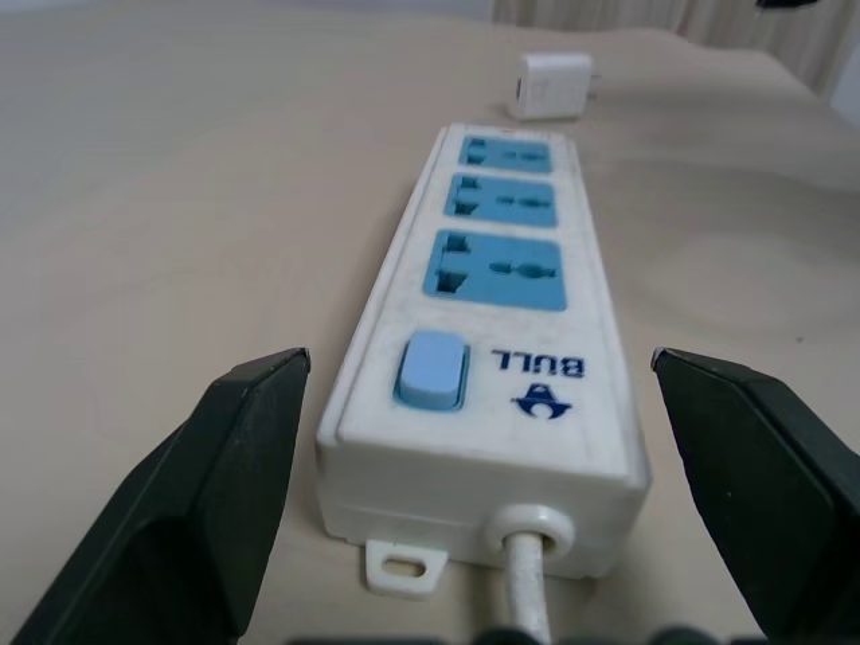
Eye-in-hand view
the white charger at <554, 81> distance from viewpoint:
12.3 inches
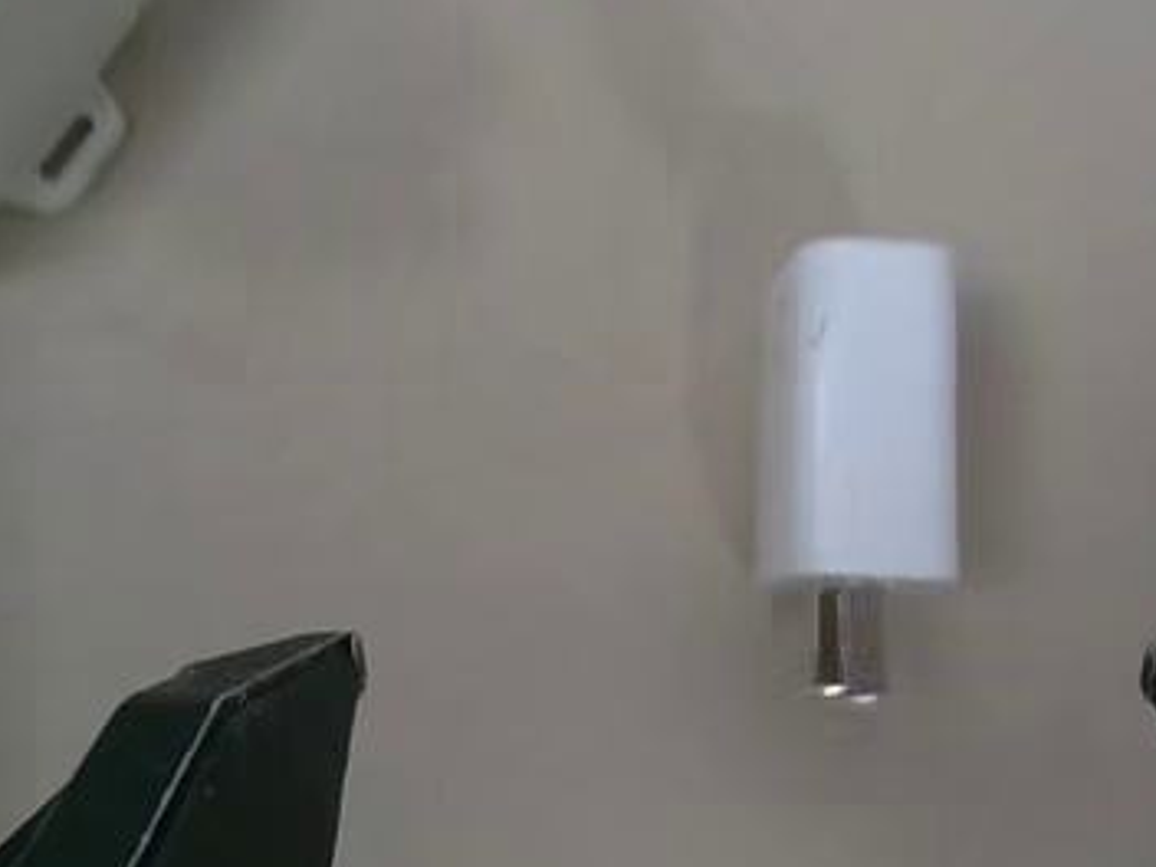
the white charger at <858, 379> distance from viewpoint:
7.3 inches
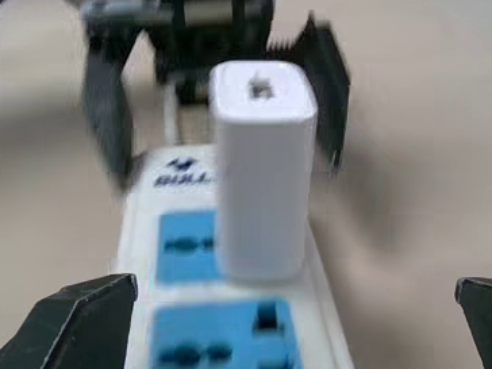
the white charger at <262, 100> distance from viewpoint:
5.0 inches
